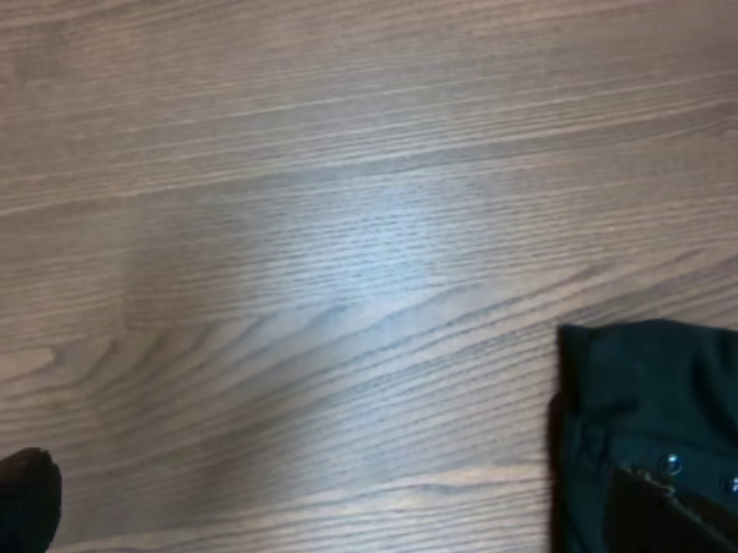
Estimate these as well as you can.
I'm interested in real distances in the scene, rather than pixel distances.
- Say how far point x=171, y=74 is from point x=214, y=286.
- 0.143 m
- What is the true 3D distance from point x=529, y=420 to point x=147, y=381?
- 0.255 m
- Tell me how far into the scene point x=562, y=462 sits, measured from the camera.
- 0.385 m
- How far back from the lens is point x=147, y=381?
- 0.357 m
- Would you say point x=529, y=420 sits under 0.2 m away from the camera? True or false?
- false
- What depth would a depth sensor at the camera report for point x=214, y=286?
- 0.367 m
